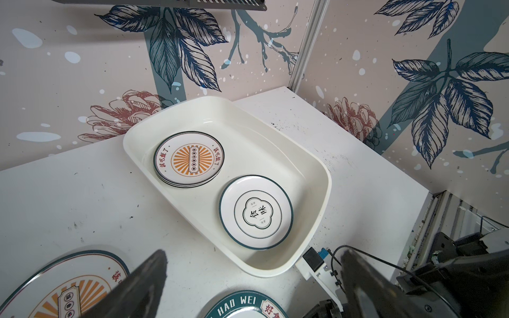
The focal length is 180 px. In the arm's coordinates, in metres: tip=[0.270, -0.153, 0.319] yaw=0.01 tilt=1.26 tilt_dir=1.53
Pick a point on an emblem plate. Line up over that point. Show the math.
Emblem plate: pixel (256, 212)
Spot straight below the gripper: below the picture
Offset right in the picture ~ 0.060 m
Offset up in the picture ~ 0.189 m
Picture right, in the arm's axes = (cos(yaw), sin(yaw)) = (cos(0.01), sin(0.01)) = (1.000, 0.010)
Picture up, in the arm's axes = (-sin(yaw), cos(yaw)) = (-0.010, 1.000)
Move = offset right * picture right + offset up * picture up = 0.060 * (1.000, 0.010) + 0.189 * (-0.010, 1.000) = (0.058, 0.190) m
Target = tip + move = (0.270, -0.153) + (0.058, 0.190) = (0.328, 0.037) m
Distance to move = sqrt(0.058**2 + 0.190**2) = 0.199 m
Lined up before moving (within 0.02 m)? 0.199 >= 0.02, so no
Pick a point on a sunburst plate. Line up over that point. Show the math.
Sunburst plate: pixel (63, 289)
Spot straight below the gripper: below the picture
Offset right in the picture ~ -0.270 m
Offset up in the picture ~ 0.038 m
Picture right, in the arm's axes = (cos(yaw), sin(yaw)) = (cos(0.01), sin(0.01)) = (1.000, 0.010)
Picture up, in the arm's axes = (-sin(yaw), cos(yaw)) = (-0.010, 1.000)
Move = offset right * picture right + offset up * picture up = -0.270 * (1.000, 0.010) + 0.038 * (-0.010, 1.000) = (-0.270, 0.035) m
Target = tip + move = (0.270, -0.153) + (-0.270, 0.035) = (0.000, -0.118) m
Distance to move = sqrt((-0.270)**2 + 0.035**2) = 0.272 m
Lined up before moving (within 0.02 m)? 0.272 >= 0.02, so no
